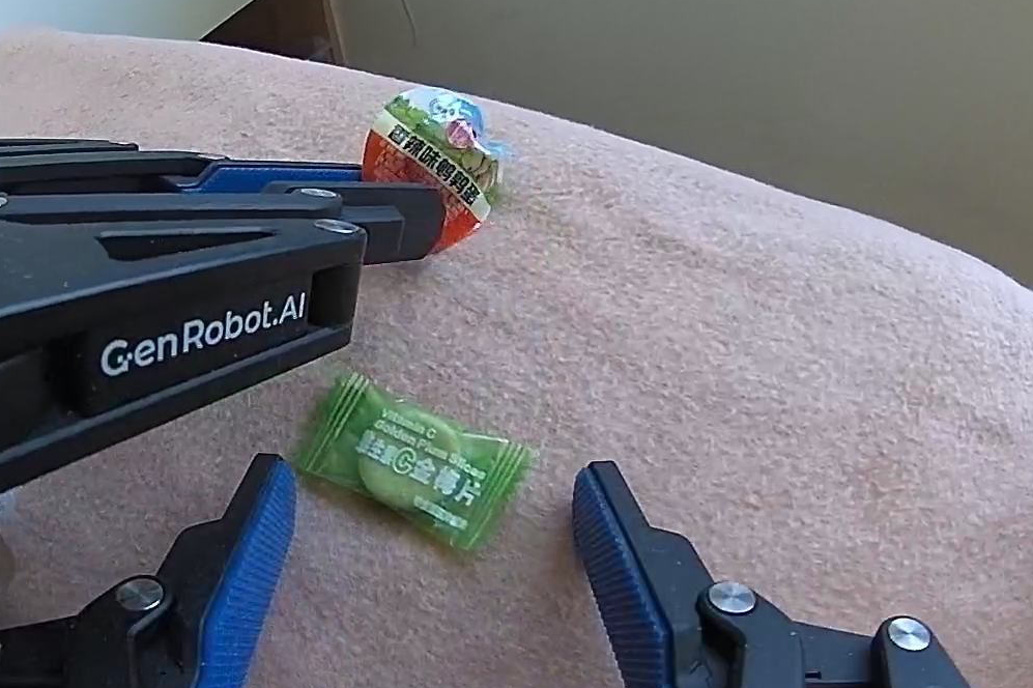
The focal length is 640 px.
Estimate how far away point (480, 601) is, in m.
0.11
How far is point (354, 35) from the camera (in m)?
0.71
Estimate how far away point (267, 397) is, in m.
0.14
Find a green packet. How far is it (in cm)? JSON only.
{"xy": [374, 443], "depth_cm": 13.1}
